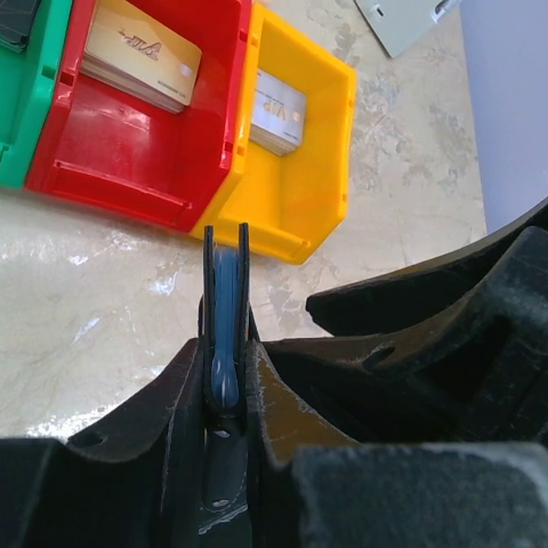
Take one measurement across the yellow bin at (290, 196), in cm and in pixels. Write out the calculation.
Physical size: about 18.2 cm
Opposite edges: (260, 252), (317, 46)
Size in pixels = sqrt((317 - 260)^2 + (252 - 46)^2) = 214 px
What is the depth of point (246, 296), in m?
0.143
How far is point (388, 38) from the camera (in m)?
0.546
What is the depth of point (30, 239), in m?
0.308
